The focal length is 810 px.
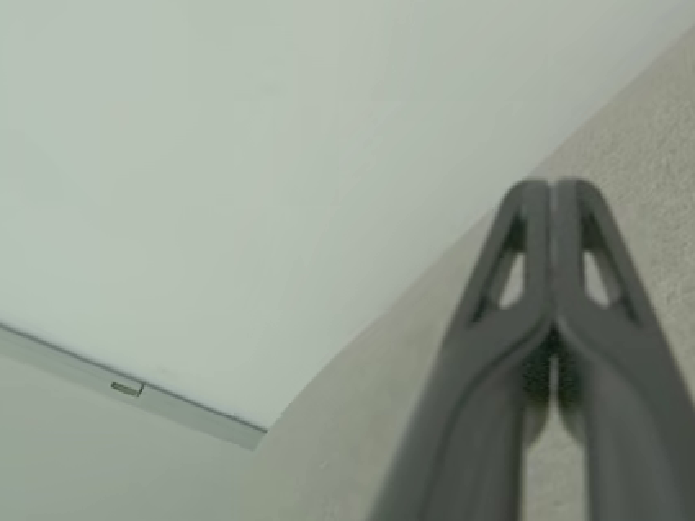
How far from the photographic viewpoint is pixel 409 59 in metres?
0.677

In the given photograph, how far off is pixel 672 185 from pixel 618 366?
29.1 cm

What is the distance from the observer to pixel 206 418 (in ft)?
3.734

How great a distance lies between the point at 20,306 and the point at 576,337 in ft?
3.439

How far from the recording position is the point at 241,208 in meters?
0.855

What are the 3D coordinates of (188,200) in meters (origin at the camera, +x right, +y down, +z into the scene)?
(-0.155, -0.064, 0.865)

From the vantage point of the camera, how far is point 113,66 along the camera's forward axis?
2.511 feet

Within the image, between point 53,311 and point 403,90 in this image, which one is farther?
point 53,311

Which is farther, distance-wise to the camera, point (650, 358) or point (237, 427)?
point (237, 427)

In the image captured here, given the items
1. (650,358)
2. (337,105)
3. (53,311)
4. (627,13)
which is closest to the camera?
(650,358)

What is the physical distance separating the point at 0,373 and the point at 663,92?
928 mm

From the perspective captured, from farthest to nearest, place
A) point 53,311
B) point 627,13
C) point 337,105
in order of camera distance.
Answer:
point 53,311 > point 337,105 > point 627,13

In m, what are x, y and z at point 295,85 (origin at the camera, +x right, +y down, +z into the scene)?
(-0.046, -0.156, 0.730)

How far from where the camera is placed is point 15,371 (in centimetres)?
110.3

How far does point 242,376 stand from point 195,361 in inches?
2.30

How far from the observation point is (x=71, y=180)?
34.76 inches

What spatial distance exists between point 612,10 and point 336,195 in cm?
33.4

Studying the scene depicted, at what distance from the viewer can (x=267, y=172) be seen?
810 mm

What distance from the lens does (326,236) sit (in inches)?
33.63

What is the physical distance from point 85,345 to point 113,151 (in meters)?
0.329

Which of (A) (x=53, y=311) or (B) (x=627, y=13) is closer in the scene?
(B) (x=627, y=13)

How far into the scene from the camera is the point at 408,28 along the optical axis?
0.656 meters

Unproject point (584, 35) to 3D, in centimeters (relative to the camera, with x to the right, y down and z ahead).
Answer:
(18.7, -18.1, 61.2)
